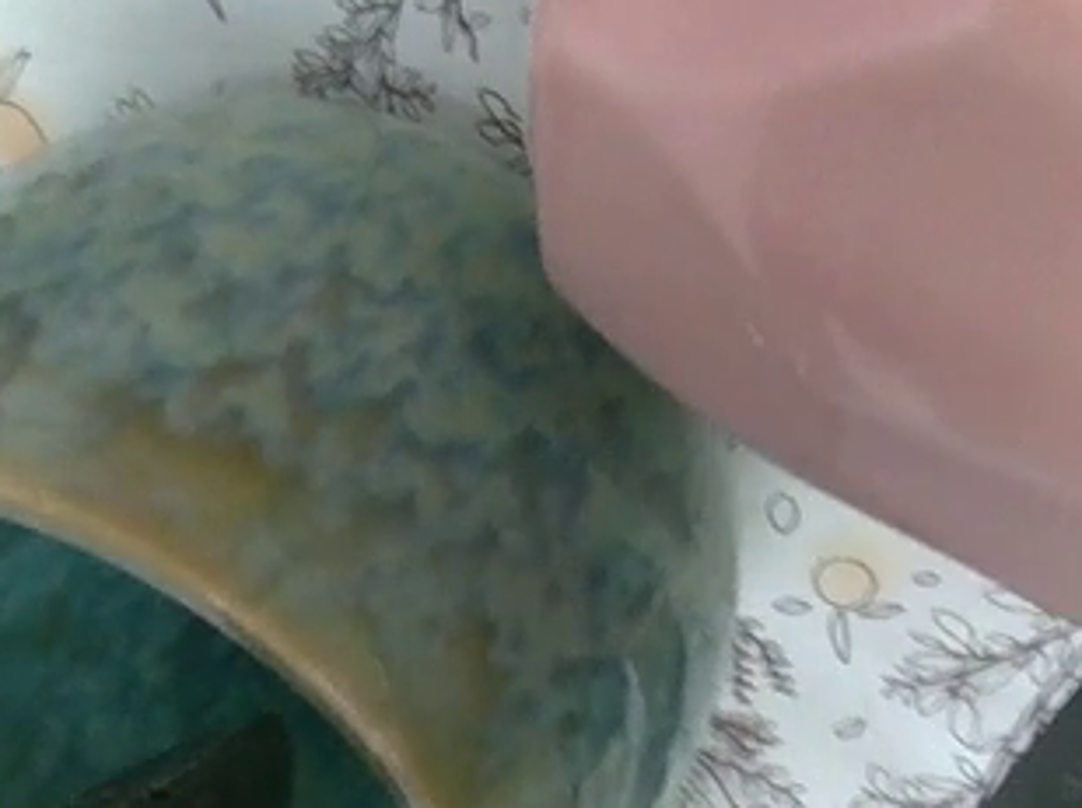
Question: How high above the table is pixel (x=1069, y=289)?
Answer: 0.076 metres

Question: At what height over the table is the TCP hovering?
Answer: 0.065 metres

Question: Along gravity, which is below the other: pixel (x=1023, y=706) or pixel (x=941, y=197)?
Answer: pixel (x=1023, y=706)

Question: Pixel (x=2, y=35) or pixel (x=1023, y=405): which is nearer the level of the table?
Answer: pixel (x=2, y=35)

